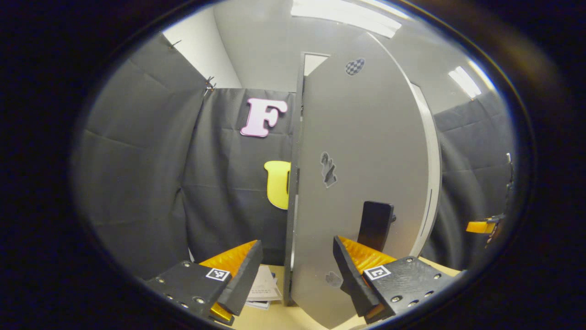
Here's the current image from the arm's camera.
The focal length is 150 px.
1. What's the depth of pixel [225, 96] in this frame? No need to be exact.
944 millimetres
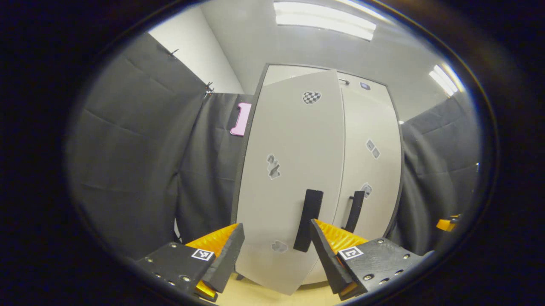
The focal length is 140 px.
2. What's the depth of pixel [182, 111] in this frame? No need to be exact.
900 millimetres
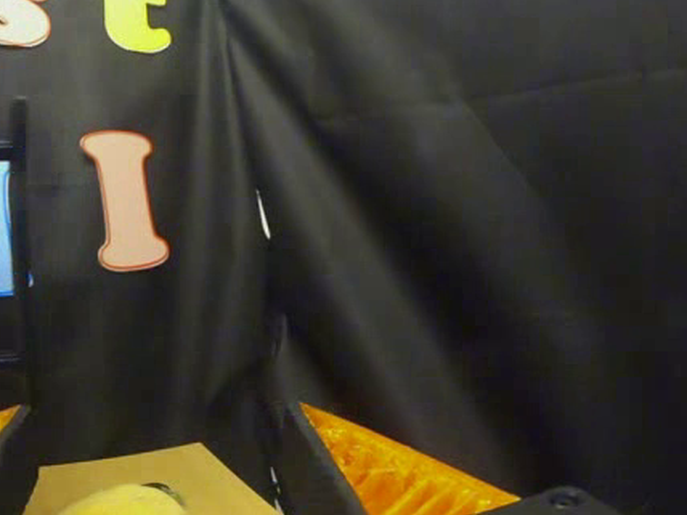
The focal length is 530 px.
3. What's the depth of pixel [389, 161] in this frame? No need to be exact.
949 millimetres
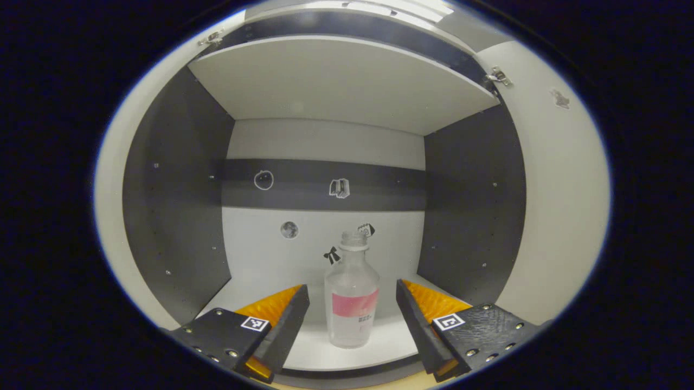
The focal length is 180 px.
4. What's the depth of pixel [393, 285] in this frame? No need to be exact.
374 millimetres
